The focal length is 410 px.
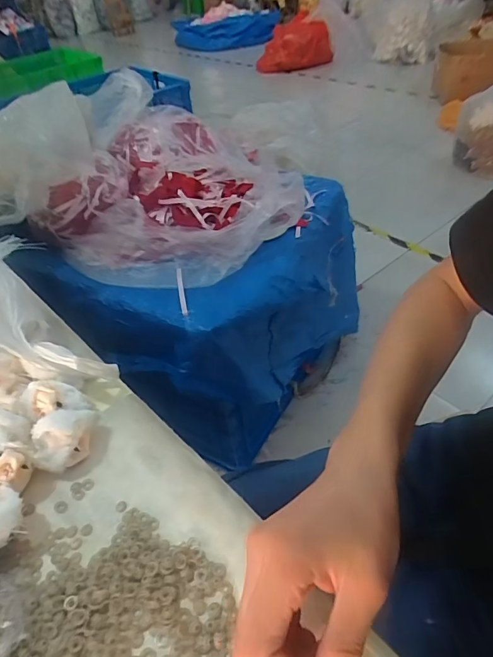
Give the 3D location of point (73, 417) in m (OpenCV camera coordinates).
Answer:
(-0.150, 0.077, 0.360)

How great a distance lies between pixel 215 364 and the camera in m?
0.816

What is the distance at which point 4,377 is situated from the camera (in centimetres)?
41.6

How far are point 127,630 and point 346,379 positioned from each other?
42.57 inches

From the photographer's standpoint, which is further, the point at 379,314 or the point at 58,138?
the point at 379,314

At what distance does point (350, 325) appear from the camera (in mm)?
1273

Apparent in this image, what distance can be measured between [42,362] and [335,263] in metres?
0.844

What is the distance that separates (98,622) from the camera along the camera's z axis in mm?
277

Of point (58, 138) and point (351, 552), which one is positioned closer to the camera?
point (351, 552)

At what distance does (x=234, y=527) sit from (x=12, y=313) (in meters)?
0.303

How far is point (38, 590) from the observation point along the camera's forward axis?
298 mm

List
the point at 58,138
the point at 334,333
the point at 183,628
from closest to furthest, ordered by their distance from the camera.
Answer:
the point at 183,628 < the point at 58,138 < the point at 334,333

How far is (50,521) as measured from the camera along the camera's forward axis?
1.098ft

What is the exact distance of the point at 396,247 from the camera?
5.715ft

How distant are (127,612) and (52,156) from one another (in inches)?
31.70

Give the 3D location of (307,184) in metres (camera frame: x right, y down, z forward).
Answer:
(0.159, -0.374, 1.075)

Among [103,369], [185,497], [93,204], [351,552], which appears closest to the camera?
[351,552]

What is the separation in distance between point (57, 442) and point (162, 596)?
5.99 inches

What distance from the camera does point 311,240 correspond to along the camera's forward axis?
0.938m

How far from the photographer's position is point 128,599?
28.6 centimetres

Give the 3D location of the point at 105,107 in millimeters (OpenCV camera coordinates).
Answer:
(-362, -567, 1064)

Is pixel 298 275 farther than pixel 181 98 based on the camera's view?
No

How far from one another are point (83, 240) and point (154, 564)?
76.3 centimetres
